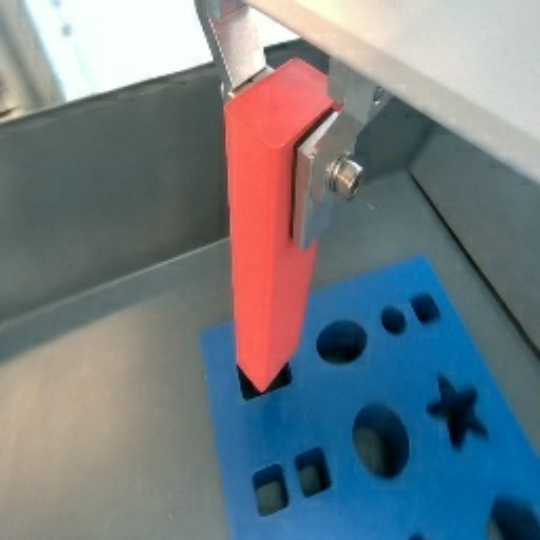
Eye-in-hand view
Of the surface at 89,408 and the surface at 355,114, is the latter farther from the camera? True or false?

False

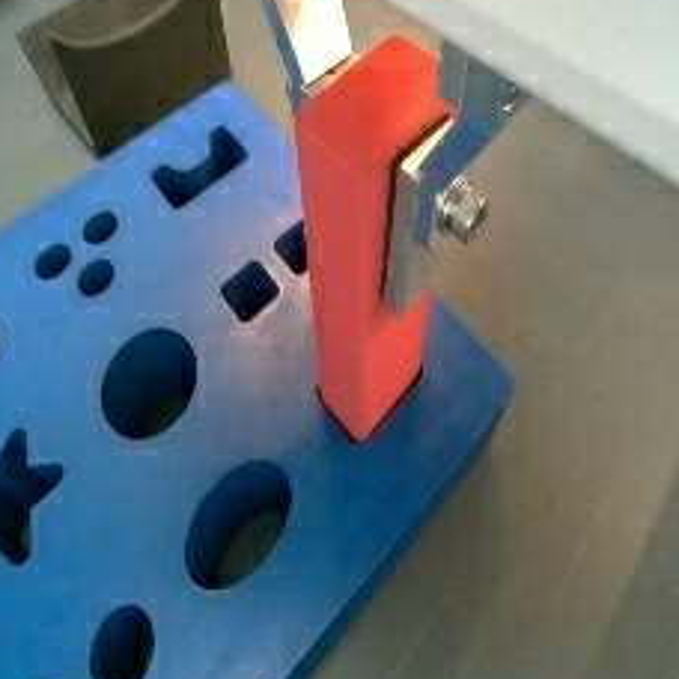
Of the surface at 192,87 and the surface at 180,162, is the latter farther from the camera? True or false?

False

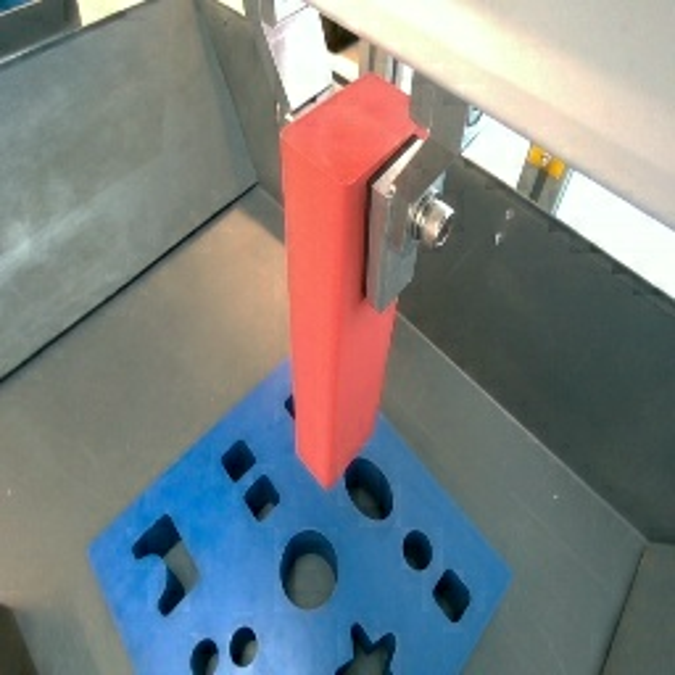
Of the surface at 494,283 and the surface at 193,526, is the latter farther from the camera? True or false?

False

